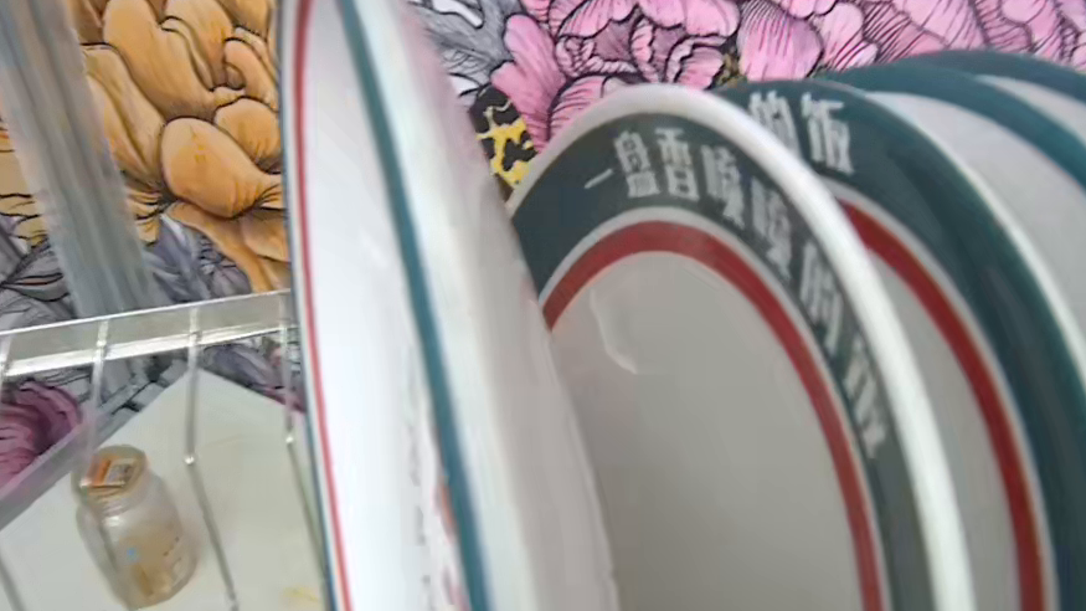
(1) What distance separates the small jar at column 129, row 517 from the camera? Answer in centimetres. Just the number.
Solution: 47.2
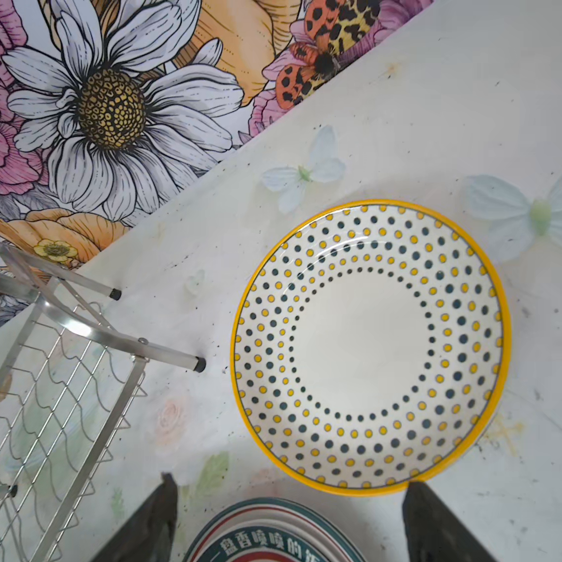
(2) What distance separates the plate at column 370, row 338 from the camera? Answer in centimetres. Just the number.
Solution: 27.3
